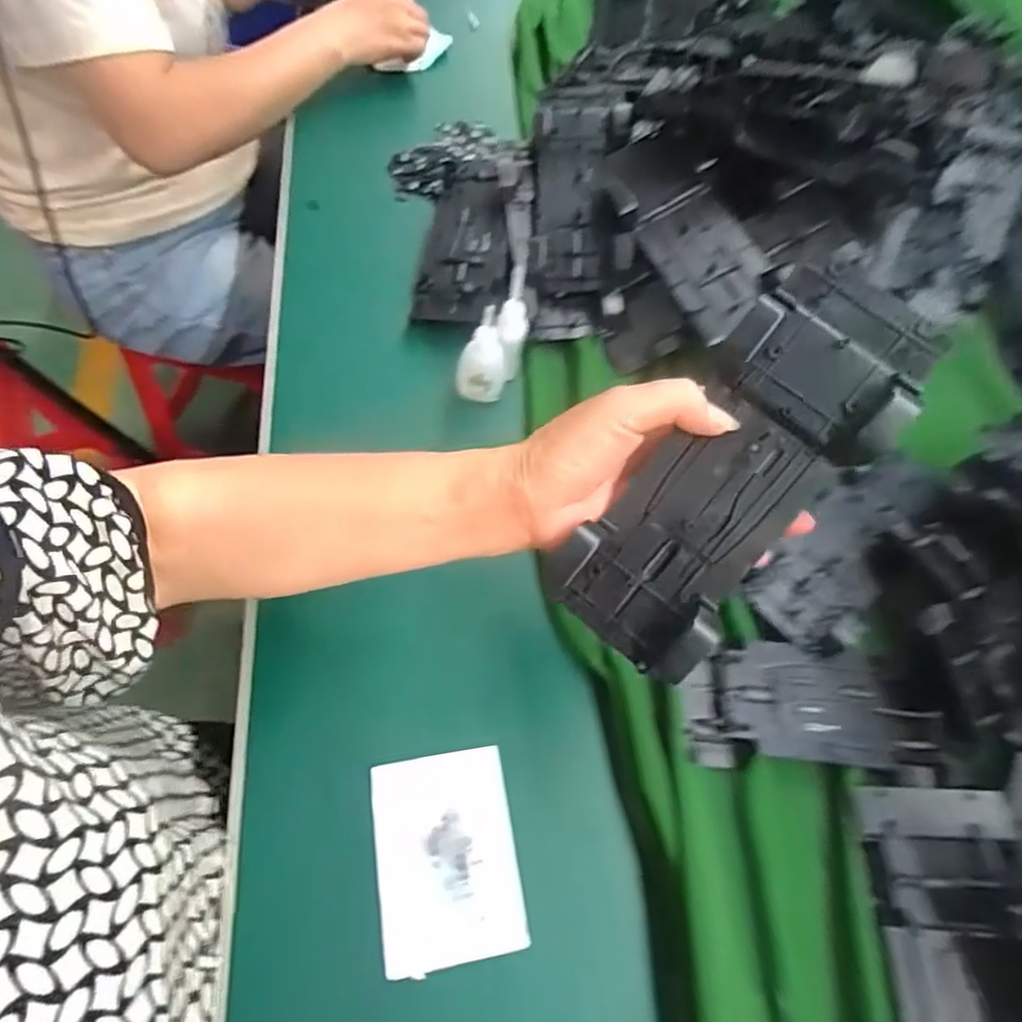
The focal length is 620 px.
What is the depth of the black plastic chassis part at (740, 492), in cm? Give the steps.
Edge pixels: (891, 294), (595, 635)
Actual size ≈ 20.3 cm
Size in pixels = √((891 - 595)² + (635 - 294)²) = 452 px
Depth = focal length · actual size / size in pixels = 620 · 20.3 / 452 = 27.8 cm
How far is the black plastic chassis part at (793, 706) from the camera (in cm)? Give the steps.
Edge pixels: (682, 708), (932, 716)
Actual size ≈ 14.9 cm
Size in pixels = √((932 - 682)² + (716 - 708)²) = 250 px
Depth = focal length · actual size / size in pixels = 620 · 14.9 / 250 = 37.0 cm
